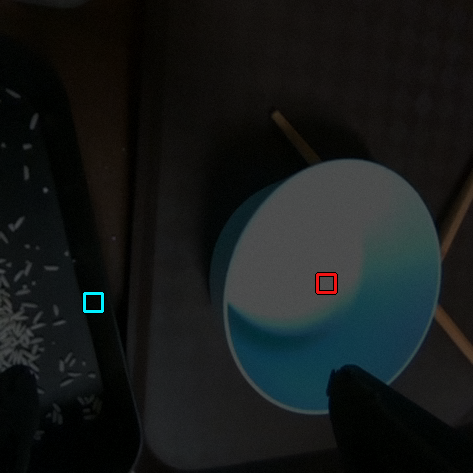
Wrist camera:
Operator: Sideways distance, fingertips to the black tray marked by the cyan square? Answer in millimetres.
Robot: Left by 41 millimetres
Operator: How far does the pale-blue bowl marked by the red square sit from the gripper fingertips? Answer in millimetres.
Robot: 167 millimetres
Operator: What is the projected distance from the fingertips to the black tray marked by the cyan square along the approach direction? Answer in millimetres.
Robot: 96 millimetres
